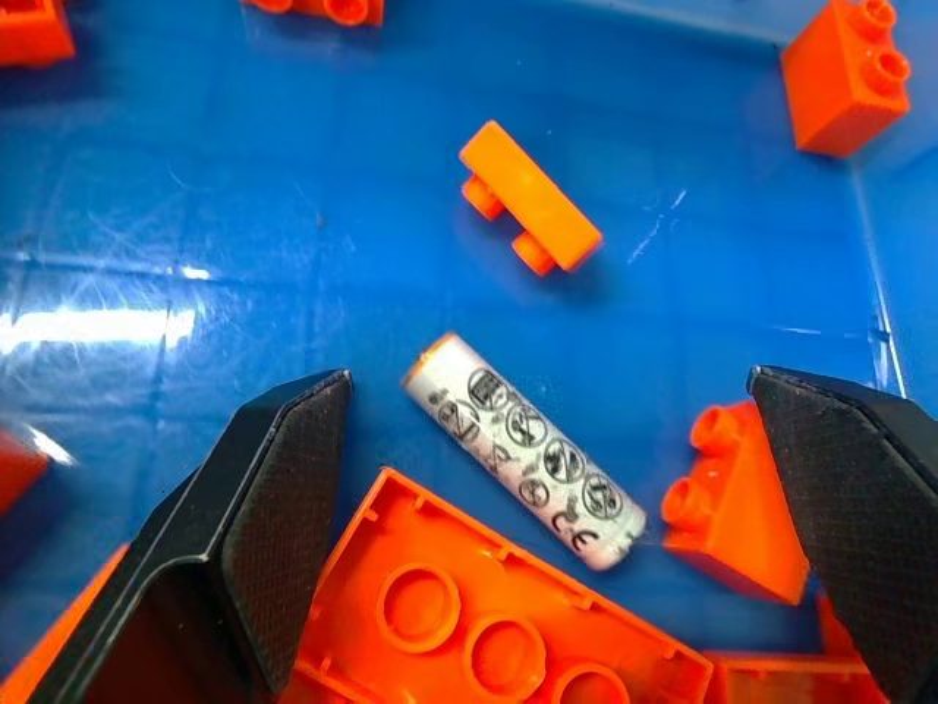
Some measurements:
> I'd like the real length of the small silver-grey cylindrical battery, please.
5.0 cm
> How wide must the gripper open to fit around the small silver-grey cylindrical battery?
1.4 cm
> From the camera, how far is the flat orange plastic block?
9.4 cm
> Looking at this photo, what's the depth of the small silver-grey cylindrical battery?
10.1 cm
